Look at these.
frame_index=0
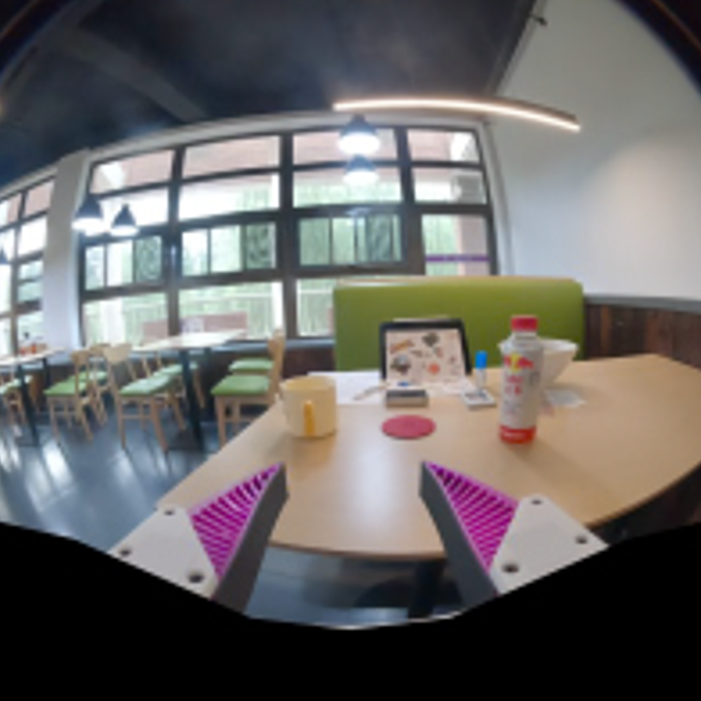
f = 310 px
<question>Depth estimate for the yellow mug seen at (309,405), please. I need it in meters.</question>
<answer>0.46 m</answer>
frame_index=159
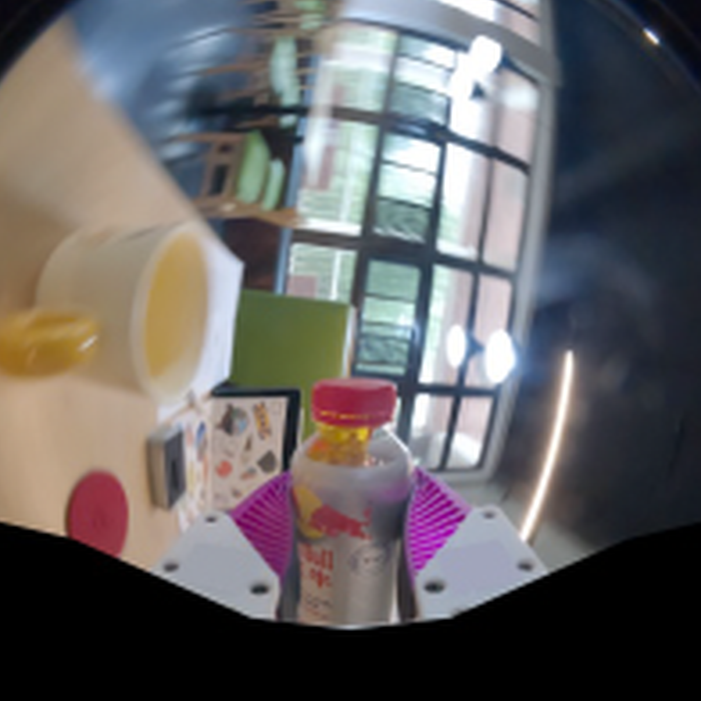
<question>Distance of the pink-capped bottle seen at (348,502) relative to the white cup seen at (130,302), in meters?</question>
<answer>0.13 m</answer>
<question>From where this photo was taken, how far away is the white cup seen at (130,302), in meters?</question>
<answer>0.12 m</answer>
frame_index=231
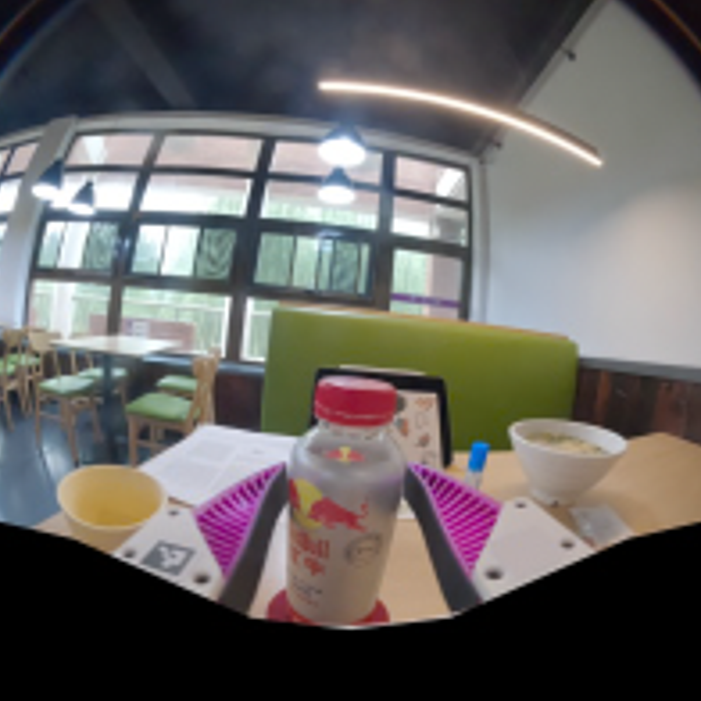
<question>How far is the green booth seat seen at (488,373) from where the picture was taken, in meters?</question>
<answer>1.08 m</answer>
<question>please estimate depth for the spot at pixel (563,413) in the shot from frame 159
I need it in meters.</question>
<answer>0.90 m</answer>
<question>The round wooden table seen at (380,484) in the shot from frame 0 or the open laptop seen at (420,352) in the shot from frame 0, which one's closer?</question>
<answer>The round wooden table</answer>
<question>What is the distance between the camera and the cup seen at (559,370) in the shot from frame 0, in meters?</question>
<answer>0.57 m</answer>
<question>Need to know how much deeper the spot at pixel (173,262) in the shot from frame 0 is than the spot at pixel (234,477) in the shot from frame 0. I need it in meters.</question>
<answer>2.53 m</answer>
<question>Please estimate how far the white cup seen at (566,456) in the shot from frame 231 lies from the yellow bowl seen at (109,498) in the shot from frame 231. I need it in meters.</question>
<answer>0.47 m</answer>
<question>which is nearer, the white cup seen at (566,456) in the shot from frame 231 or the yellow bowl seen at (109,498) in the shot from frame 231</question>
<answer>The yellow bowl</answer>
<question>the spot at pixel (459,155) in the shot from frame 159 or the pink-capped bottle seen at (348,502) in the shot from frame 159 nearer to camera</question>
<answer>The pink-capped bottle seen at (348,502) in the shot from frame 159</answer>
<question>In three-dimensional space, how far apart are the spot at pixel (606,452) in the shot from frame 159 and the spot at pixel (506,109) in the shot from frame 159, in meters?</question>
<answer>3.56 m</answer>
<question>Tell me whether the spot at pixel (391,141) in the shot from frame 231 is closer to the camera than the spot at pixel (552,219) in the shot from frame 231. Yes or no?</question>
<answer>No</answer>
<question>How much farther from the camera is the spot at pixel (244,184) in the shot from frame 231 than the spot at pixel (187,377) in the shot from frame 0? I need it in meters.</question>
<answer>0.51 m</answer>
